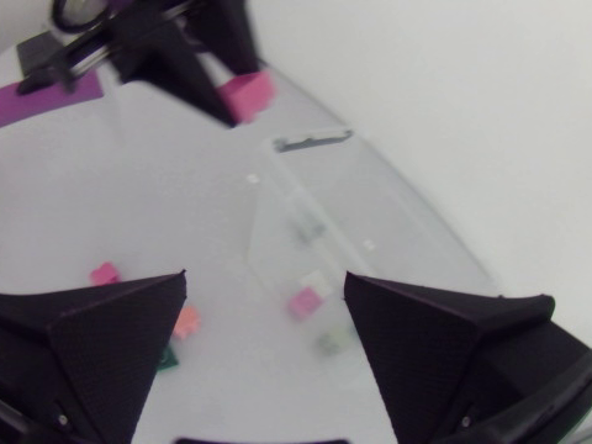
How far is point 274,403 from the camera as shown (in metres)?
0.27

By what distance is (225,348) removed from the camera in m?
0.29

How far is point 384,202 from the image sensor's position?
1.892ft

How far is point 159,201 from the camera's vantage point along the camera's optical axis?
0.38 meters

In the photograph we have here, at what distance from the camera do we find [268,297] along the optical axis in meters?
0.35

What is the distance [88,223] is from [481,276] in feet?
2.56

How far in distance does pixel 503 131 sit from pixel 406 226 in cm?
30.5

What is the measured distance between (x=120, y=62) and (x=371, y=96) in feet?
2.17

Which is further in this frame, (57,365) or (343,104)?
(343,104)

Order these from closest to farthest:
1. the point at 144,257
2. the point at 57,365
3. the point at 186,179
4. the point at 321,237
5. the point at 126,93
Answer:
the point at 57,365 → the point at 321,237 → the point at 144,257 → the point at 186,179 → the point at 126,93

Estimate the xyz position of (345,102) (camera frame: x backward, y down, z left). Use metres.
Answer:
(-0.718, -0.325, -0.143)

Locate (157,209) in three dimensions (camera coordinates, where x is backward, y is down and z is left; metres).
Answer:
(-0.368, -0.017, 0.198)

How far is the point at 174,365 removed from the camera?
0.780 ft

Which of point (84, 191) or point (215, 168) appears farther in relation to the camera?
point (215, 168)

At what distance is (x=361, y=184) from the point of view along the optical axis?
0.59 m

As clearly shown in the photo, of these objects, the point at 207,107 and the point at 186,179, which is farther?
the point at 186,179

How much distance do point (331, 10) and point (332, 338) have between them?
31.06 inches

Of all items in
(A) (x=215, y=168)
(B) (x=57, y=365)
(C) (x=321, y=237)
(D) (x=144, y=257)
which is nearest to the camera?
(B) (x=57, y=365)

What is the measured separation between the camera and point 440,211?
2.060ft

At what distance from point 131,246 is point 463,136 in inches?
26.00

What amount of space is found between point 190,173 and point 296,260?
0.849 ft

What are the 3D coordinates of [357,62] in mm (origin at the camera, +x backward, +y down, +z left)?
(-641, -415, -170)

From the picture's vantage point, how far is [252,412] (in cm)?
25.3
